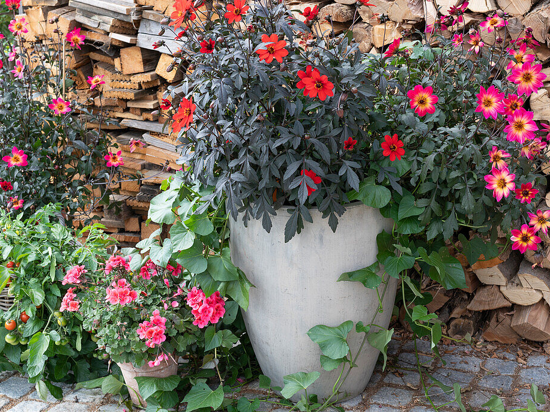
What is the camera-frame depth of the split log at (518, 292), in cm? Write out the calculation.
Opposite edges: (508, 282), (538, 301)
Physical size parallel to the image plane ≈ 13.8 cm
Size in the image = √((538 - 508)² + (301 - 282)²) = 36 px
Focal length ≈ 530 px
Distance from the camera = focal length · physical size / size in the image = 530 · 13.8 / 36 = 203.2 cm
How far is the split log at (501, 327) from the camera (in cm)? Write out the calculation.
Opposite edges: (482, 335), (519, 336)
Physical size parallel to the image plane ≈ 15.2 cm
Size in the image = √((519 - 482)² + (336 - 335)²) = 37 px
Distance from the camera = focal length · physical size / size in the image = 530 · 15.2 / 37 = 217.7 cm
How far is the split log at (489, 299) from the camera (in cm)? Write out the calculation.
Opposite edges: (467, 308), (511, 303)
Physical size parallel to the image plane ≈ 17.8 cm
Size in the image = √((511 - 467)² + (308 - 303)²) = 44 px
Distance from the camera = focal length · physical size / size in the image = 530 · 17.8 / 44 = 214.4 cm
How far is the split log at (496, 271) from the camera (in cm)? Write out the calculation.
Opposite edges: (478, 278), (522, 256)
Physical size parallel to the image plane ≈ 19.2 cm
Size in the image = √((522 - 478)² + (278 - 256)²) = 49 px
Distance from the camera = focal length · physical size / size in the image = 530 · 19.2 / 49 = 207.7 cm
